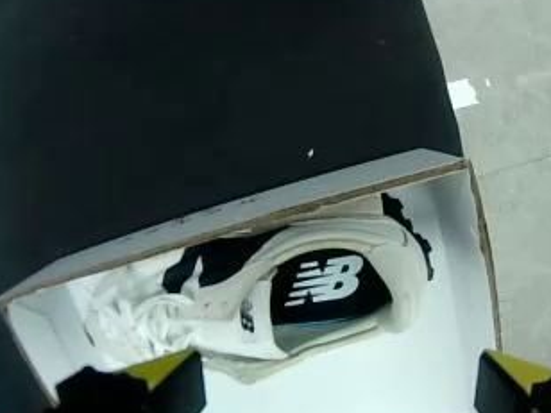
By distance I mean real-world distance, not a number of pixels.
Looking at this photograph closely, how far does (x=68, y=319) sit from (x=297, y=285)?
0.252 meters

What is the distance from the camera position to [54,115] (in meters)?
0.322

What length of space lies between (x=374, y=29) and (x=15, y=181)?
388mm

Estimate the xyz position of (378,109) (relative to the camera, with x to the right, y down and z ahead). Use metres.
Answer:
(0.079, -0.076, 0.281)

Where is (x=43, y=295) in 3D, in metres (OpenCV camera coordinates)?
(-0.231, 0.082, 0.312)

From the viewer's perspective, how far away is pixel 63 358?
1.009ft

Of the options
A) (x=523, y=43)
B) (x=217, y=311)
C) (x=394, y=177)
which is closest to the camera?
(x=394, y=177)

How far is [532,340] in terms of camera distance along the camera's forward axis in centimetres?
108.0

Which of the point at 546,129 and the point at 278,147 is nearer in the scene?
the point at 278,147

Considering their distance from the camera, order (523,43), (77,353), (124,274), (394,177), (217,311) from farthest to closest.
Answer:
(523,43) > (77,353) > (124,274) > (217,311) > (394,177)

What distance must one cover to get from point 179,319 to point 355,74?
0.219 meters

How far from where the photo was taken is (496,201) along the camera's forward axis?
39.92 inches

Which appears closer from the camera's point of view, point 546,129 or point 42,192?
point 42,192

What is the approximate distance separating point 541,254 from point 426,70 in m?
1.100

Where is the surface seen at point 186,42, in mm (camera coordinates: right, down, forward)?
(-78, -138, 292)

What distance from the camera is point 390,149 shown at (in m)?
0.284

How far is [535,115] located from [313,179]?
104.3 centimetres

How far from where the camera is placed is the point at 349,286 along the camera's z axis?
25.4 centimetres

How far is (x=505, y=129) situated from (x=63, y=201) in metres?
1.122

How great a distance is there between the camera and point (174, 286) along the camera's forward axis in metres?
0.246

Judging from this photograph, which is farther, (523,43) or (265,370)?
(523,43)

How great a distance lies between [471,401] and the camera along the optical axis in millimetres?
315

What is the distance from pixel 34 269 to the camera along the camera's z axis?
1.185ft
